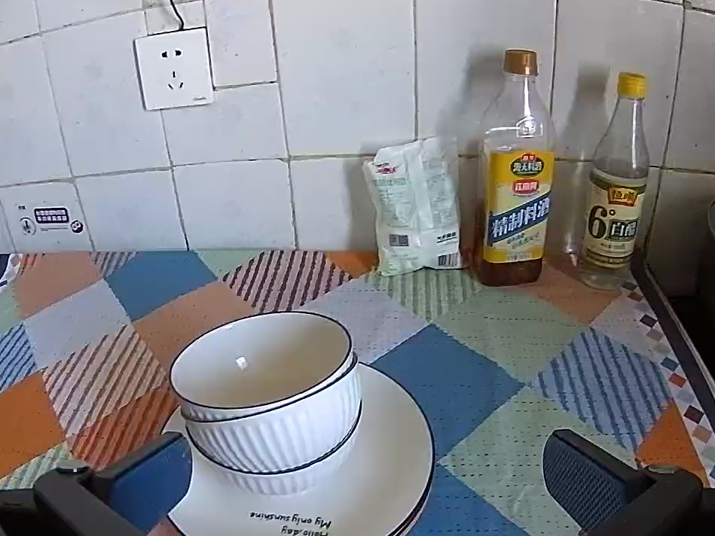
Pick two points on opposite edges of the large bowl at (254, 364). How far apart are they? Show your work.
Physical size ≈ 12.0 cm
Opposite edges: (173, 390), (349, 335)
Size in the image = √((349 - 173)² + (390 - 335)²) = 184 px
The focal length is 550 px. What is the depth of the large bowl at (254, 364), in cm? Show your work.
Depth = focal length × physical size / size in the image = 550 × 12.0 / 184 = 35.9 cm
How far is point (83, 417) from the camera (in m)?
0.47
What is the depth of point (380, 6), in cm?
51.7
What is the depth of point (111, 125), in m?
0.61
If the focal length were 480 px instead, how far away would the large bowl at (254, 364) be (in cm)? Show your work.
Depth = focal length × physical size / size in the image = 480 × 12.0 / 184 = 31.3 cm
